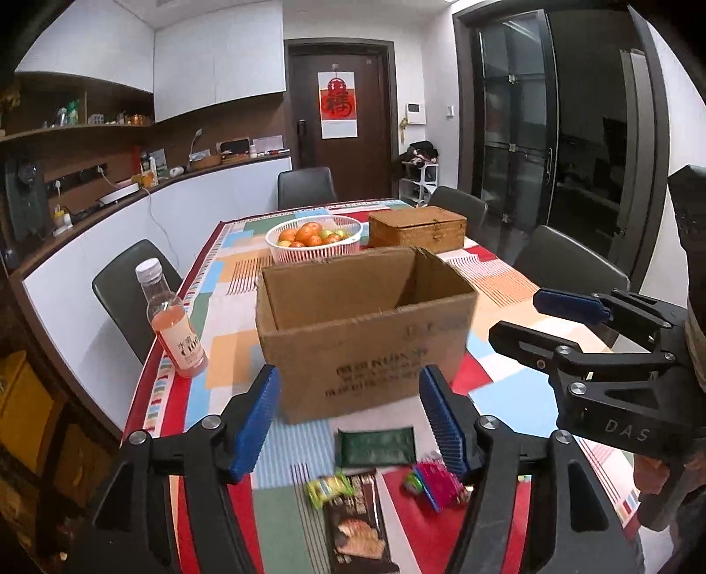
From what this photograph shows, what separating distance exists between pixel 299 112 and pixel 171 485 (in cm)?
259.0

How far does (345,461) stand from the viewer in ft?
0.875

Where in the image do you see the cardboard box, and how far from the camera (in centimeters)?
(366, 331), 25.1 centimeters

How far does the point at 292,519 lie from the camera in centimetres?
21.2

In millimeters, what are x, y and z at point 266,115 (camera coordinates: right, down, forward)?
(-686, -1514, 1765)

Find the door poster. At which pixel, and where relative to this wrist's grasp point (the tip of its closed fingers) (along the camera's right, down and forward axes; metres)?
(338, 103), offset (-0.110, -1.829, 1.872)

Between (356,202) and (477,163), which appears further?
(477,163)

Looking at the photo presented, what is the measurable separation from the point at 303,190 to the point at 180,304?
59.99 inches

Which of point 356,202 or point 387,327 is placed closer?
point 387,327

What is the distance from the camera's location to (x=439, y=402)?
3.70 inches

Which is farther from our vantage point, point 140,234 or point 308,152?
point 308,152

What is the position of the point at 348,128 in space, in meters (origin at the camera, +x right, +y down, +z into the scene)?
(-0.018, -1.598, 2.159)

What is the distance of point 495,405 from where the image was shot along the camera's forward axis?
1.034 ft

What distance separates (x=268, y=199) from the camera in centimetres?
190.4

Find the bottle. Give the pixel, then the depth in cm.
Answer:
(174, 319), 33.5 cm

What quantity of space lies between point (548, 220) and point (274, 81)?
2.037m

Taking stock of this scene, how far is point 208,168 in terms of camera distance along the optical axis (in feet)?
5.471

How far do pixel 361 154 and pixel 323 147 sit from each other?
0.373 meters

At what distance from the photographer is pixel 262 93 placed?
144.7 cm

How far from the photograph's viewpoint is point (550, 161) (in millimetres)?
1074
